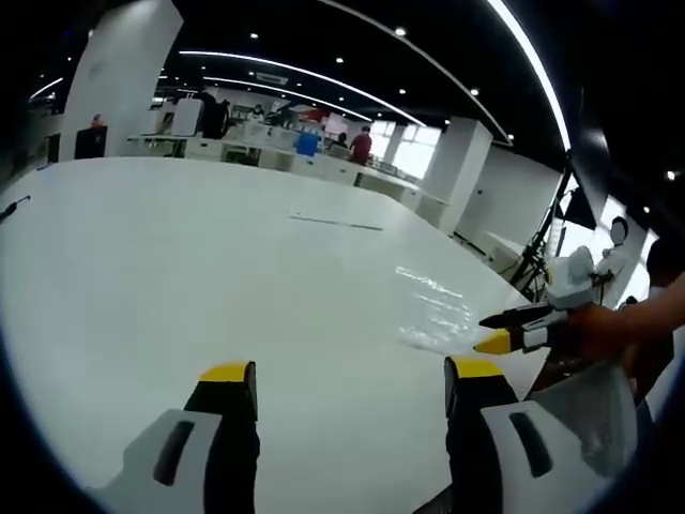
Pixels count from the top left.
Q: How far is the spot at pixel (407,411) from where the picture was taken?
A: 0.189m
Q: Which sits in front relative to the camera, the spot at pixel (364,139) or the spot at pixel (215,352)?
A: the spot at pixel (215,352)
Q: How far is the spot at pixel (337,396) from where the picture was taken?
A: 0.188m
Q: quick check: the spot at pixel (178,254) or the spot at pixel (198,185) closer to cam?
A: the spot at pixel (178,254)
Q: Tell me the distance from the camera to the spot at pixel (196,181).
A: 0.564m
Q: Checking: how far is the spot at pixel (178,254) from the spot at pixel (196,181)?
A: 0.433m
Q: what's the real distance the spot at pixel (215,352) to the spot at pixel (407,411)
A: 0.201m
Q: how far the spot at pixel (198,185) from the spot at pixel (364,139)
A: 4.125m
